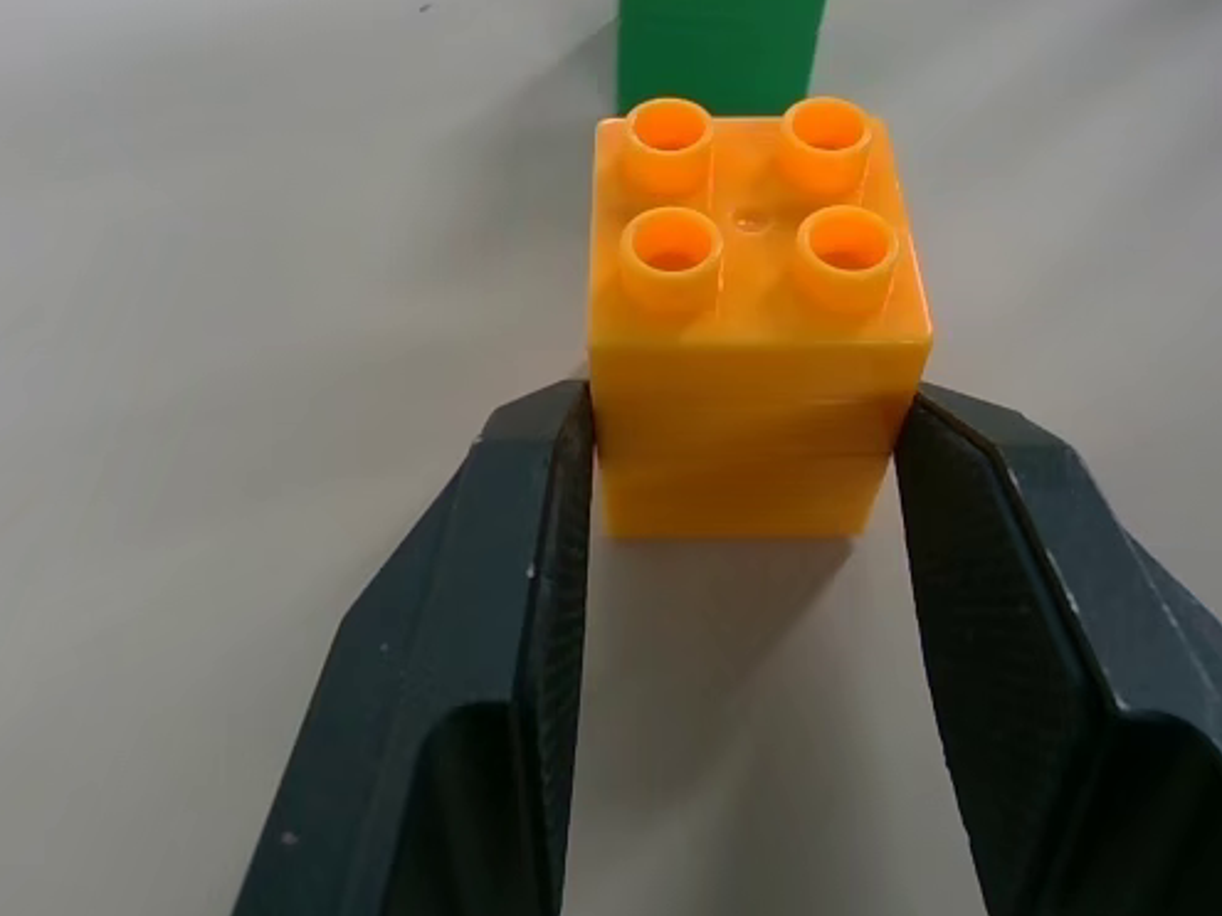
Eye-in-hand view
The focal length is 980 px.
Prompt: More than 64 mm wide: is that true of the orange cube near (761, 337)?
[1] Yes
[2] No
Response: 2

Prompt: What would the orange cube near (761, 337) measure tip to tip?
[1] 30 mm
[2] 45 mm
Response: 2

